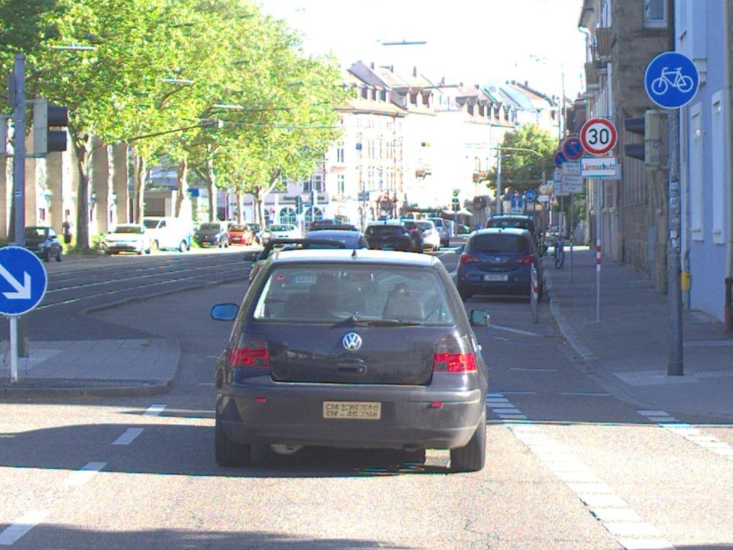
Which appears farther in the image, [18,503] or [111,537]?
[18,503]

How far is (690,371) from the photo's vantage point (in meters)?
28.6

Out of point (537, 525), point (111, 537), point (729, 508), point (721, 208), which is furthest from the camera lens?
point (721, 208)

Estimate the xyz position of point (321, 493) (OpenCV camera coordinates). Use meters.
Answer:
(-0.26, 1.26, 15.21)

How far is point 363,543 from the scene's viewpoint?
12.9m

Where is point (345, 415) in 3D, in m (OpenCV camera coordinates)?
(-0.12, 0.82, 15.39)

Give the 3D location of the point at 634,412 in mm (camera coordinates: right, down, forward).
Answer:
(2309, 1176, 22467)

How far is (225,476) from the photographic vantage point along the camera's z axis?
53.0 feet

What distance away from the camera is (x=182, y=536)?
13017 mm

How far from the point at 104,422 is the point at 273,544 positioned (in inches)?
287

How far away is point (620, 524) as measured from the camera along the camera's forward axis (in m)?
14.0

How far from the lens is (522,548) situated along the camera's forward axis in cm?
1289

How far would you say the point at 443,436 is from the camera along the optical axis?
15.5 m

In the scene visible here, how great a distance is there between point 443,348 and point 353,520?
70.6 inches

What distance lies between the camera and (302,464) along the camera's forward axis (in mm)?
15712

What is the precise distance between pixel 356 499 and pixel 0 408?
709cm

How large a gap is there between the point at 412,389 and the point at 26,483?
2325mm

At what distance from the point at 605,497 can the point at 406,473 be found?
1.70 m

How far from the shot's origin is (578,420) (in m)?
21.8

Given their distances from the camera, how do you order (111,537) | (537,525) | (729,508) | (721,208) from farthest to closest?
(721,208) > (729,508) > (537,525) > (111,537)

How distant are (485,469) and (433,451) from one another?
573 mm

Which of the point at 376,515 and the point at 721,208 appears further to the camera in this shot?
the point at 721,208
